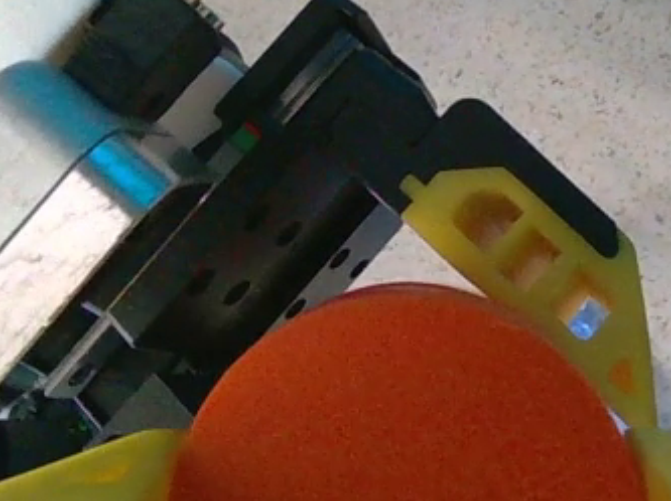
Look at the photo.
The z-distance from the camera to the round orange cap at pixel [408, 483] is 3.1 inches.
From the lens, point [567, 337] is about 5.5 inches away.
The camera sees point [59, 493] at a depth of 3.1 inches.
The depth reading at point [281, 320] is 7.3 inches.
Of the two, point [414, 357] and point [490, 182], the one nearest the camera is point [414, 357].
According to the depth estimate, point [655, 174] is 13.6 inches from the camera.
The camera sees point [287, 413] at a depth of 3.3 inches.
